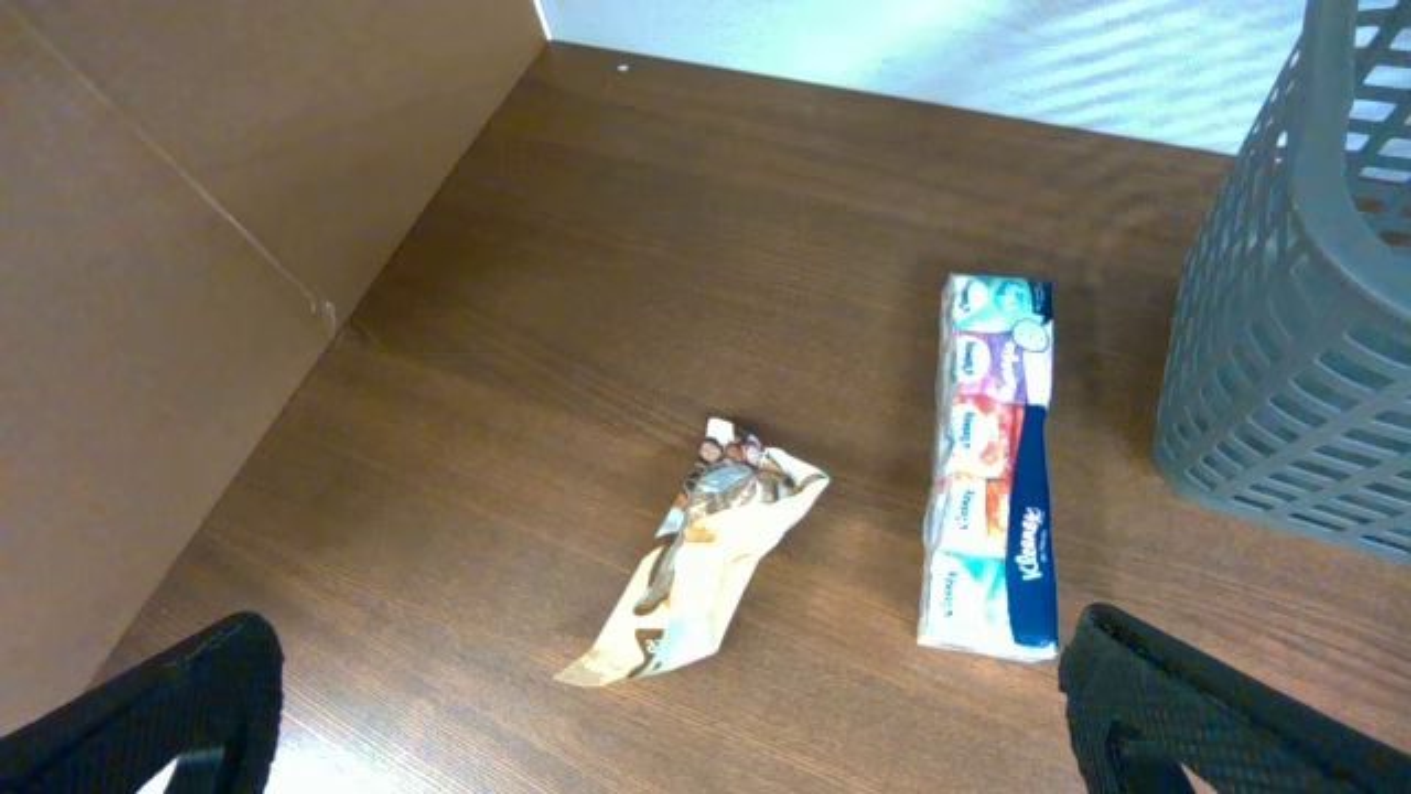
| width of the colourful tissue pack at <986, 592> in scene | 6.8 centimetres |
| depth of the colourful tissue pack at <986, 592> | 42.9 centimetres |
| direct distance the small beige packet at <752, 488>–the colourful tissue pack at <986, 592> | 15.7 centimetres |
